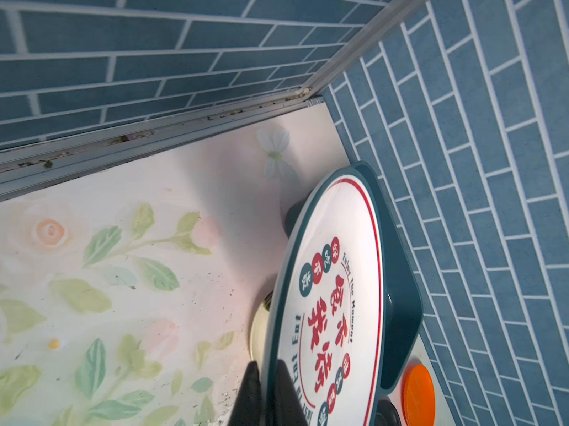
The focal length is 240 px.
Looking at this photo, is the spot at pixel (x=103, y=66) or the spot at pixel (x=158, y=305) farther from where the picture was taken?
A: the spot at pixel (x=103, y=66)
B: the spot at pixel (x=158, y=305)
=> B
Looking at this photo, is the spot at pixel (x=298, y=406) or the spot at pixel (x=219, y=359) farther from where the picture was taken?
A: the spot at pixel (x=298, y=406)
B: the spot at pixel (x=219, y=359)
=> B
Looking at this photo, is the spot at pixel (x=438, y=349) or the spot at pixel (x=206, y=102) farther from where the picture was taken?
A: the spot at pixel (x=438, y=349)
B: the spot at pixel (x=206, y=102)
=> A
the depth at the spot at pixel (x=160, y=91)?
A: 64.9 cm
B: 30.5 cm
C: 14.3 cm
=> B
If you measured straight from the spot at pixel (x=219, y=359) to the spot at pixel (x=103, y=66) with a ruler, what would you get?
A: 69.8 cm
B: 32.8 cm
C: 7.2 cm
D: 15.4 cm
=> B
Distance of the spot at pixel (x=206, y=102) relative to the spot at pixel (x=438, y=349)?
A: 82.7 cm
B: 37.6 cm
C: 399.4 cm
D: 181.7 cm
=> A
